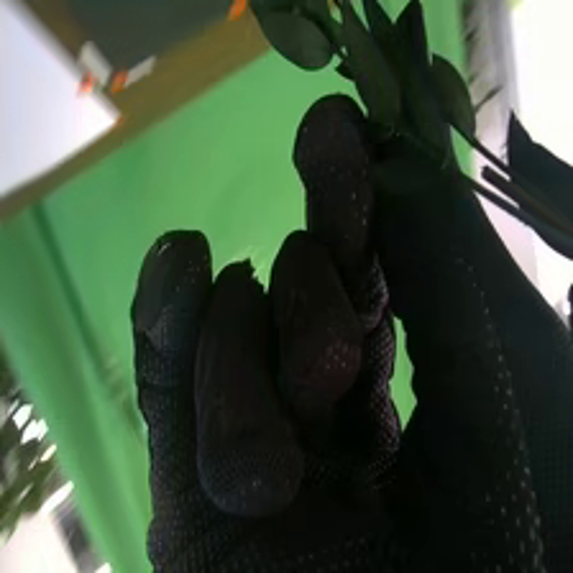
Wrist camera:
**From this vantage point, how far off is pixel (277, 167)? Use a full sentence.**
Pixel (277, 167) appears at a camera distance of 118.3 centimeters.

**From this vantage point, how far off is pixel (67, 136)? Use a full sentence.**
Pixel (67, 136) appears at a camera distance of 27.9 centimeters.

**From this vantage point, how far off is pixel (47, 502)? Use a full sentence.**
Pixel (47, 502) appears at a camera distance of 238.2 centimeters.

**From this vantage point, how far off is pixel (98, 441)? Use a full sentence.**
Pixel (98, 441) appears at a camera distance of 115.2 centimeters.

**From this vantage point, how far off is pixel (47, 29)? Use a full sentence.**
Pixel (47, 29) appears at a camera distance of 17.4 centimeters.

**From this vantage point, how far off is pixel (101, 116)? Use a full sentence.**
Pixel (101, 116) appears at a camera distance of 28.5 centimeters.

